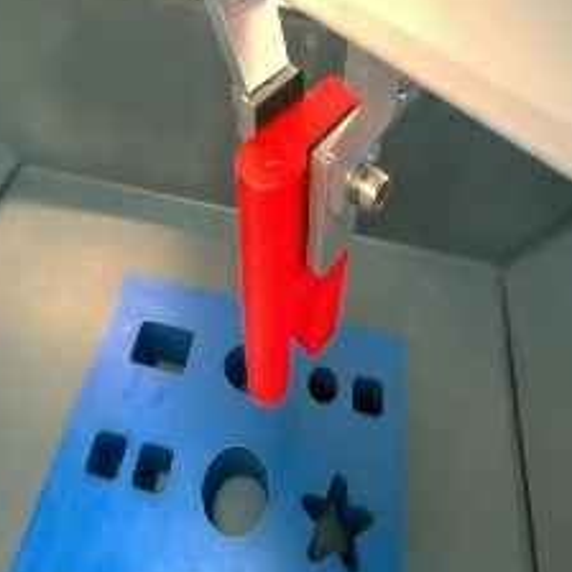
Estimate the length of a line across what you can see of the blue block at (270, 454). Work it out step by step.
Real span ≈ 23.0 cm
Opposite edges: (57, 454), (402, 454)
Span in pixels = 402 − 57 = 345 px
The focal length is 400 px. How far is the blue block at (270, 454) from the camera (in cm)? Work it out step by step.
Depth = focal length × real span ÷ span in pixels = 400 × 23.0 ÷ 345 = 26.7 cm
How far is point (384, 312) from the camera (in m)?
0.378
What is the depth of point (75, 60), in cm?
36.1
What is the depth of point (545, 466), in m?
0.301
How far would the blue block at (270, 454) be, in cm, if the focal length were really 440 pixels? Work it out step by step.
Depth = focal length × real span ÷ span in pixels = 440 × 23.0 ÷ 345 = 29.3 cm
